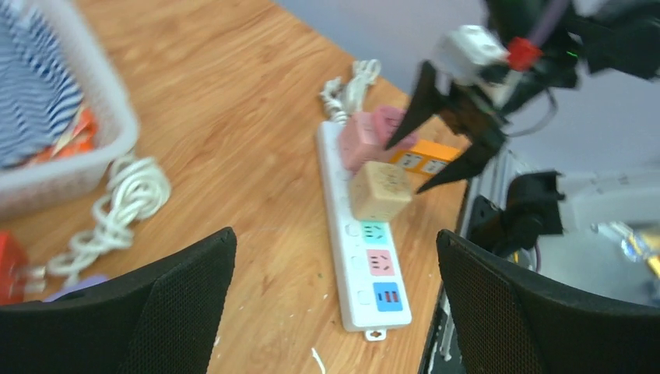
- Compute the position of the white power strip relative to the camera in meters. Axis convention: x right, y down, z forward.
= (0.044, 0.130, 0.378)
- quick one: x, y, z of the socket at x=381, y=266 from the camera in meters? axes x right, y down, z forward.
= (0.056, 0.093, 0.410)
